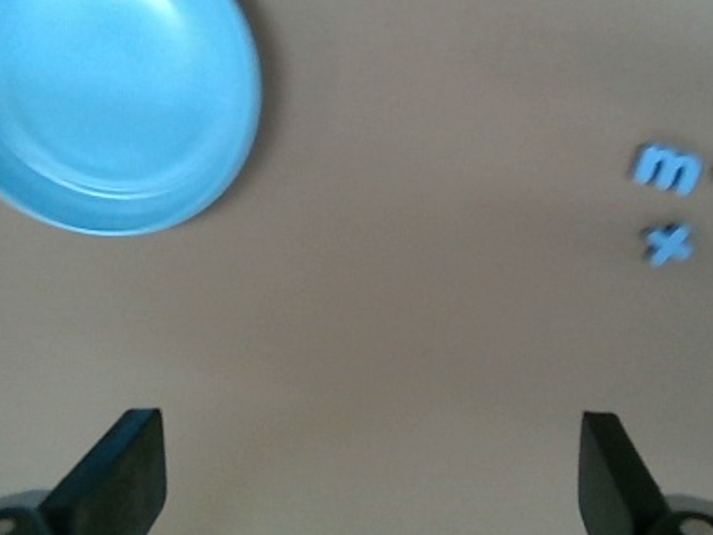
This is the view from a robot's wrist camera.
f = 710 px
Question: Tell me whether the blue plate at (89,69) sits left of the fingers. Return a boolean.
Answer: True

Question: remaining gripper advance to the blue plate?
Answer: 0.275 metres.

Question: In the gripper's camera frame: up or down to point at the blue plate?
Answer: Up.

